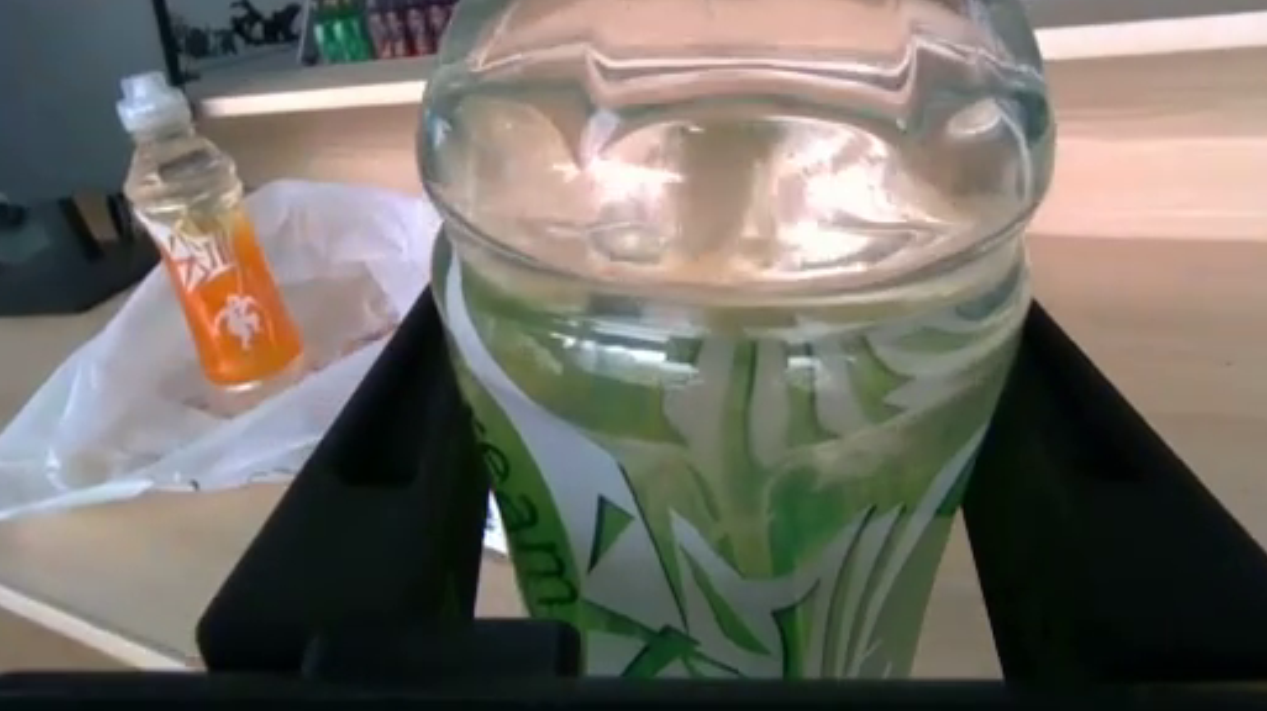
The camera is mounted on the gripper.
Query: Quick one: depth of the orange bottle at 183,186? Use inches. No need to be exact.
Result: 21 inches
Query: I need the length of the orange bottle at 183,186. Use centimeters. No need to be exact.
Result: 23 centimeters
